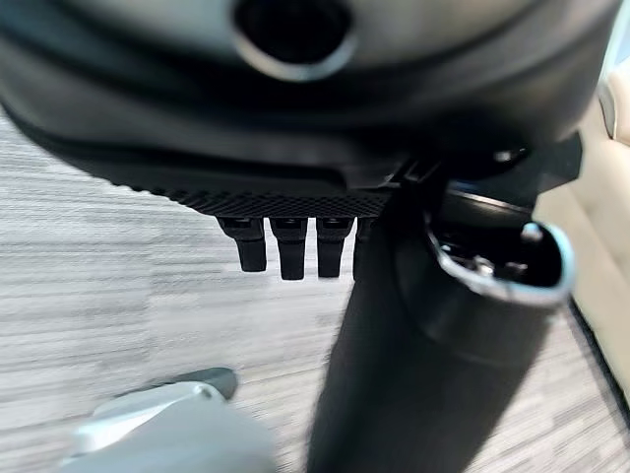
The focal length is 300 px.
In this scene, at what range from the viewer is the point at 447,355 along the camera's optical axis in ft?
0.21

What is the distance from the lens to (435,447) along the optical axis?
0.07 metres

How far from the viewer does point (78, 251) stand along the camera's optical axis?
0.53 metres

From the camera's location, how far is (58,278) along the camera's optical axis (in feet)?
1.68

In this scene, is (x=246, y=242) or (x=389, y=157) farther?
(x=246, y=242)

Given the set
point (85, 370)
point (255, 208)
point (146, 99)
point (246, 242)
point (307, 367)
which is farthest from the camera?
point (307, 367)

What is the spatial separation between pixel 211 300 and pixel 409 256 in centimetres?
59.0

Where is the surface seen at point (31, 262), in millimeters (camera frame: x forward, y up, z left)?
(506, -25, 508)

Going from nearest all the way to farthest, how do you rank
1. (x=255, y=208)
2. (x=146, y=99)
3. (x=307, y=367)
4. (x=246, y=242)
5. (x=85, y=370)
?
(x=146, y=99)
(x=255, y=208)
(x=246, y=242)
(x=85, y=370)
(x=307, y=367)

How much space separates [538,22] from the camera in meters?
0.05

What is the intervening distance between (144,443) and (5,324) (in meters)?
0.44

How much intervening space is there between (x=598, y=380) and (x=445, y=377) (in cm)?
130.8

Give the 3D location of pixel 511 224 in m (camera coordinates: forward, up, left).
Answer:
(0.068, 0.005, -0.042)

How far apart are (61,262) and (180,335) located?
23.7 centimetres

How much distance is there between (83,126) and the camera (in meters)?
0.06

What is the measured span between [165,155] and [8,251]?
2.200 feet

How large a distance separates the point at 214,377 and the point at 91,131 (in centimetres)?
56.6

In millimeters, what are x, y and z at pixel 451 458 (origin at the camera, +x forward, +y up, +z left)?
(77, -54, -31)

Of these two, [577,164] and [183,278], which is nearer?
[577,164]

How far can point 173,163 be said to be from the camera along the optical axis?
0.06 m

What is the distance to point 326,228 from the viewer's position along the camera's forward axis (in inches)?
5.53

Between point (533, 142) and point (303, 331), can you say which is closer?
point (533, 142)

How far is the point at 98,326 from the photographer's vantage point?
50.8cm
